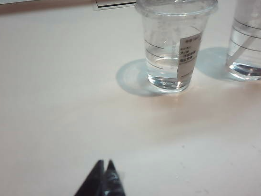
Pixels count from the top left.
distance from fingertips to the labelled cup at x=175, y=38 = 191 millimeters
